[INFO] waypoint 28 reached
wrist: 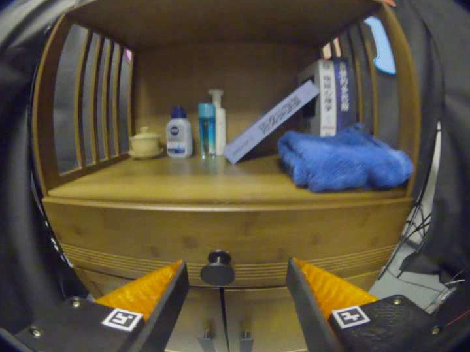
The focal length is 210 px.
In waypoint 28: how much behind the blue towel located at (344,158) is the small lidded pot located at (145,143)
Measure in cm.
24.4 cm.
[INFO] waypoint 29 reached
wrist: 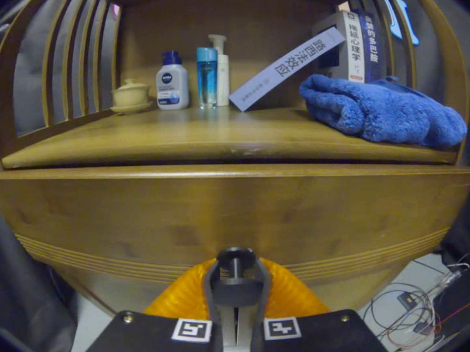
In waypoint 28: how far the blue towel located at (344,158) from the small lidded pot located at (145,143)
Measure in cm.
42.5 cm.
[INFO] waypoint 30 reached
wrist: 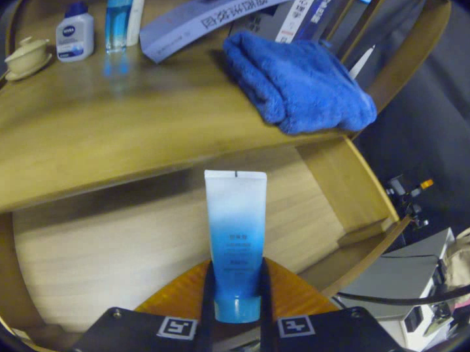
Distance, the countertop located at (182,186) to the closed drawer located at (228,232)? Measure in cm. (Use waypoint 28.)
9.5 cm.
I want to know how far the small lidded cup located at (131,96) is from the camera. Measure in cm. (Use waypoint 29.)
35.1 cm.
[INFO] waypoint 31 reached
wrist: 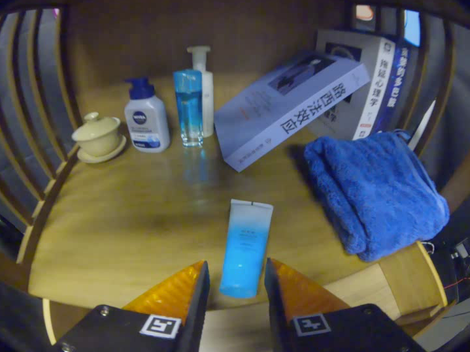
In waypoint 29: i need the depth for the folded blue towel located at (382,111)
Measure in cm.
13.8 cm.
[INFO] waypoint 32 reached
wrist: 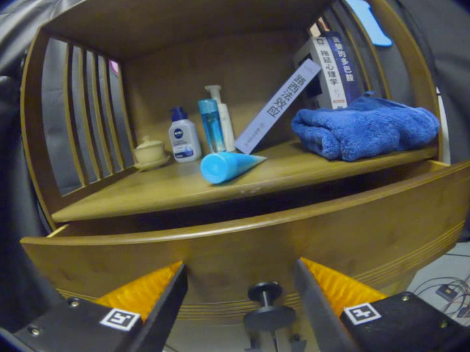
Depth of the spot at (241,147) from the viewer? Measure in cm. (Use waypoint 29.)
13.9 cm.
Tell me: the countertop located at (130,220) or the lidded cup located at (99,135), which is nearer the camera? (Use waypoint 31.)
The countertop.
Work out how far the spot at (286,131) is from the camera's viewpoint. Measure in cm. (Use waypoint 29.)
17.9 cm.
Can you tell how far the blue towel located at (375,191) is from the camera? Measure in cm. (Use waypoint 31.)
19.0 cm.
